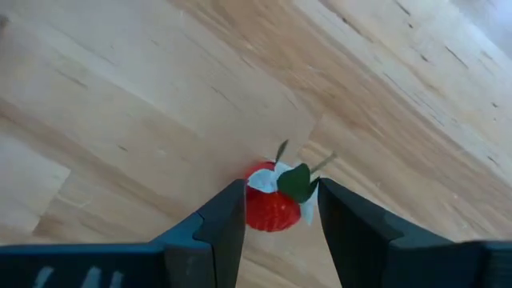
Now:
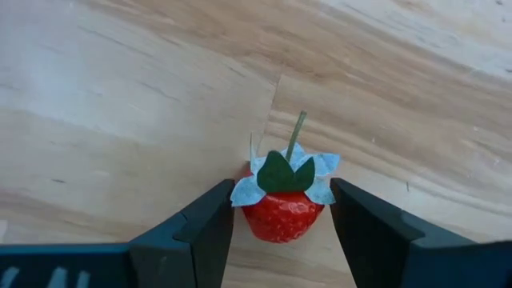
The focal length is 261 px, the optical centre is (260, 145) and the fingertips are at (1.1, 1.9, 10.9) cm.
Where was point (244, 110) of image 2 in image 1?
[287, 133]
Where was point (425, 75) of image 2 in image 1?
[429, 144]
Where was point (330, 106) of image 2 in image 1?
[354, 149]
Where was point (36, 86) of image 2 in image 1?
[132, 68]
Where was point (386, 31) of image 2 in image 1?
[410, 103]
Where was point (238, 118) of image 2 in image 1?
[280, 137]
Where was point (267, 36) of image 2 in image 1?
[322, 80]
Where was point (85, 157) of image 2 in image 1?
[151, 134]
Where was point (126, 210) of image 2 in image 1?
[169, 187]
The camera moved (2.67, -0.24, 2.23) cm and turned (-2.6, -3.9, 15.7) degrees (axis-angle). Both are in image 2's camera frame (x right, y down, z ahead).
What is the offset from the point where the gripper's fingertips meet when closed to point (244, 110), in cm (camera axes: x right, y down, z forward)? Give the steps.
Match in image 1: (287, 133)
Lens distortion: small
Without the rotation = (287, 133) rotated by (2.6, 3.9, -15.7) degrees = (299, 112)
Parallax in x = 299 - 244 = 55 px
Pixels from centre = 299 - 260 = 39 px
Depth = (focal length * move right - pixels from centre * move ahead) / parallax = (261 * 2.67 - 39 * 2.23) / 55 = (696.87 - 86.97) / 55 = 609.9 / 55 = 11.1 cm
Right of the camera = (x - centre x) * depth / focal length = (244 - 260) * 11.1 / 261 = -0.7 cm
Down from the camera = (y - centre y) * depth / focal length = (110 - 145) * 11.1 / 261 = -1.5 cm
Offset = (right, down, depth) - fingertips = (-0.7, -1.5, 11.1) - (1.1, 1.9, 10.9) = (-1.8, -3.4, 0.2) cm
Between the fingers? no
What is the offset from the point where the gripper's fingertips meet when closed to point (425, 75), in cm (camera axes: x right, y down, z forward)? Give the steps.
Match in image 1: (429, 144)
Lens distortion: small
Without the rotation = (429, 144) rotated by (2.6, 3.9, -15.7) degrees = (448, 81)
Parallax in x = 448 - 425 = 23 px
Pixels from centre = 448 - 260 = 188 px
Depth = (focal length * move right - pixels from centre * move ahead) / parallax = (261 * 2.67 - 188 * 2.23) / 23 = (696.87 - 419.24) / 23 = 277.63 / 23 = 12.1 cm
Right of the camera = (x - centre x) * depth / focal length = (425 - 260) * 12.1 / 261 = 7.6 cm
Down from the camera = (y - centre y) * depth / focal length = (75 - 145) * 12.1 / 261 = -3.2 cm
Offset = (right, down, depth) - fingertips = (7.6, -3.2, 12.1) - (1.1, 1.9, 10.9) = (6.5, -5.1, 1.2) cm
Between the fingers? no
